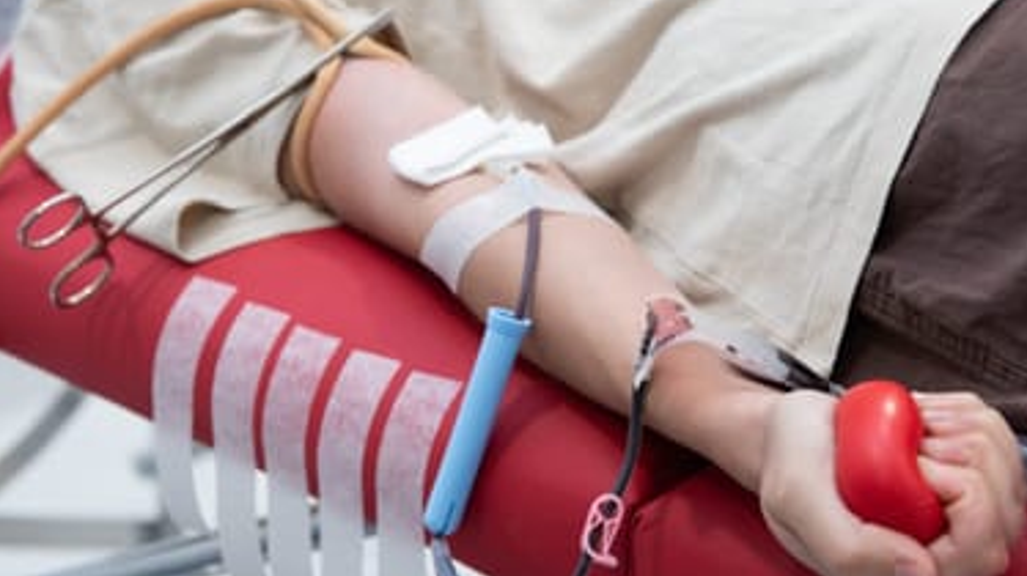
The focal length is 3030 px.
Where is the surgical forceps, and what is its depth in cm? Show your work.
Pixel: (155, 185)
Endpoints: (50, 281), (388, 12)
Size in pixels = √((388 − 50)² + (281 − 12)²) = 432 px
Real size ≈ 21.7 cm
Distance from the camera = focal length × real size ÷ size in pixels = 3030 × 21.7 ÷ 432 = 152.2 cm
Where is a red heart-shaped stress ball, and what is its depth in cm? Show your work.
Pixel: (885, 459)
Endpoints: (860, 382), (915, 538)
Size in pixels = √((915 − 860)² + (538 − 382)²) = 165 px
Real size ≈ 6.5 cm
Distance from the camera = focal length × real size ÷ size in pixels = 3030 × 6.5 ÷ 165 = 119.4 cm
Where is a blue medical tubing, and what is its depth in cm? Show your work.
Pixel: (476, 421)
Endpoints: (435, 533), (509, 311)
Size in pixels = √((509 − 435)² + (533 − 311)²) = 234 px
Real size ≈ 10.4 cm
Distance from the camera = focal length × real size ÷ size in pixels = 3030 × 10.4 ÷ 234 = 134.7 cm
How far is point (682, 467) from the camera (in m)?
1.34
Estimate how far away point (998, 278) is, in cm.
130.2
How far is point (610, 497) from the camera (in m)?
1.30
